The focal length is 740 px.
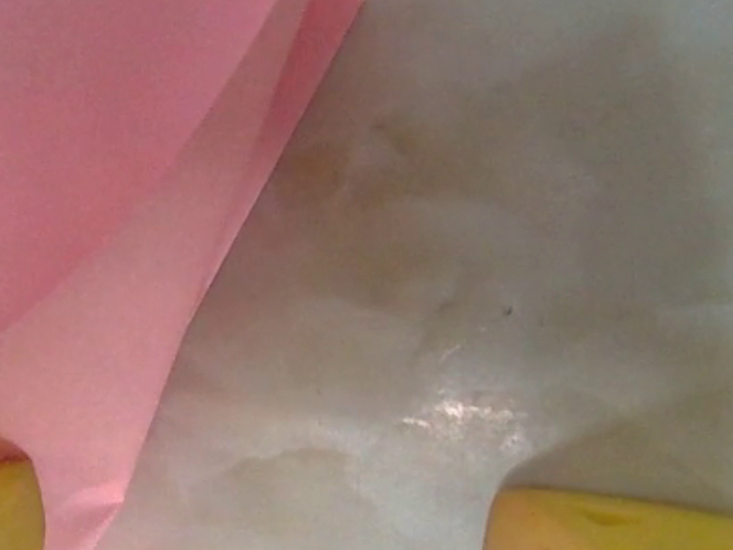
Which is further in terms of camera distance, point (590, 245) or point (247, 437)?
point (247, 437)

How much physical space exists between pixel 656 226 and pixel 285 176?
0.132 feet

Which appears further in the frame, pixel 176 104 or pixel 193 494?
pixel 193 494

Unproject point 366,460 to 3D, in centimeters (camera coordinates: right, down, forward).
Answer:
(0.0, 2.4, 9.8)

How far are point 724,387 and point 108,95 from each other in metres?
0.077

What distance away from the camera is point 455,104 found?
0.254 feet

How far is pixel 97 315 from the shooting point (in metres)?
0.099

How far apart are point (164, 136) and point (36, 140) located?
0.021 m

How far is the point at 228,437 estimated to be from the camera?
0.343 ft

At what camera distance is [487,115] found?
0.077 metres

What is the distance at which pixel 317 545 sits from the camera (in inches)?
4.16

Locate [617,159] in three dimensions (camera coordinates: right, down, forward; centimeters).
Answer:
(2.4, -1.1, 7.4)

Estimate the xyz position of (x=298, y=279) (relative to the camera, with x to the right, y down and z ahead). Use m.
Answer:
(-0.008, 0.001, 0.091)

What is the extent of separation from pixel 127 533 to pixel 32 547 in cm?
3.0

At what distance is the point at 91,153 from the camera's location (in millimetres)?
93

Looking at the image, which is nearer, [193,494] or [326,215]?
[326,215]

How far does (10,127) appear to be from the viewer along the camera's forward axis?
0.097 meters

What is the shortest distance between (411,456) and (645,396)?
2.9 centimetres

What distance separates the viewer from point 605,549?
0.077 metres

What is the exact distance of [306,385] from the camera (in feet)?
0.318
